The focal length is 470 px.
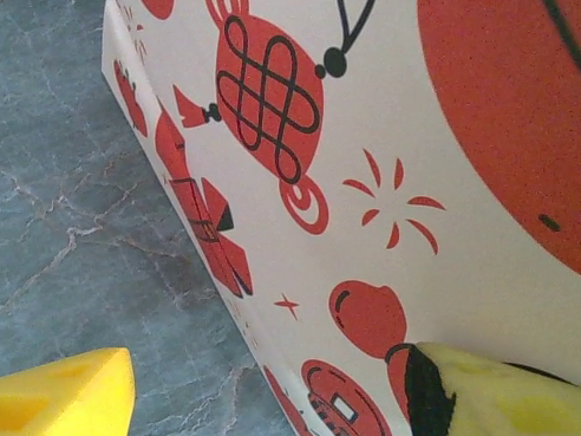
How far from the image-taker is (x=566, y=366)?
0.245 feet

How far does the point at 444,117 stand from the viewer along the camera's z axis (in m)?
0.073

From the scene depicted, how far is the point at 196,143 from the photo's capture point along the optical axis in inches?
5.93

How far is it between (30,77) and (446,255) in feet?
0.667

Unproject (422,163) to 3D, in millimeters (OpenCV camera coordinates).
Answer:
(22, -9, 80)

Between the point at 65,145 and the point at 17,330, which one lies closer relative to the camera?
the point at 17,330

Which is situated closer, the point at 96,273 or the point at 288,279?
the point at 288,279

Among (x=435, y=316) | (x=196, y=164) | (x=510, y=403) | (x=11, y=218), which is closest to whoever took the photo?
(x=510, y=403)

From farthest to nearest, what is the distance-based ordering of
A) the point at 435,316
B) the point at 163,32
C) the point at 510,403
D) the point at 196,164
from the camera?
1. the point at 196,164
2. the point at 163,32
3. the point at 435,316
4. the point at 510,403

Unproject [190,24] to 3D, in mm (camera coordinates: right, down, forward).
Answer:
(-26, -51, 120)

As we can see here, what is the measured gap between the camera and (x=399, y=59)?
2.95 inches

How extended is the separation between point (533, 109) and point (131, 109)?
0.171 metres

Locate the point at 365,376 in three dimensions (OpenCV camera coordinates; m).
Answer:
(0.020, 0.042, 0.127)

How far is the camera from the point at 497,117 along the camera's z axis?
0.066 metres

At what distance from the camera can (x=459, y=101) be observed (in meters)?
0.070

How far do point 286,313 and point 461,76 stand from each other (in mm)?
100

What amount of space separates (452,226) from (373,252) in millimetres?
23

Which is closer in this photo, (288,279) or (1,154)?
(288,279)

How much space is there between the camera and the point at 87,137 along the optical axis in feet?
0.681

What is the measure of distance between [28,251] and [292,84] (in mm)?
146

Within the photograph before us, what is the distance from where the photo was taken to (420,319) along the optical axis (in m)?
0.098

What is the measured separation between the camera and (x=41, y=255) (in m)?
0.188

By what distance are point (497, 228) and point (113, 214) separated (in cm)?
17.1
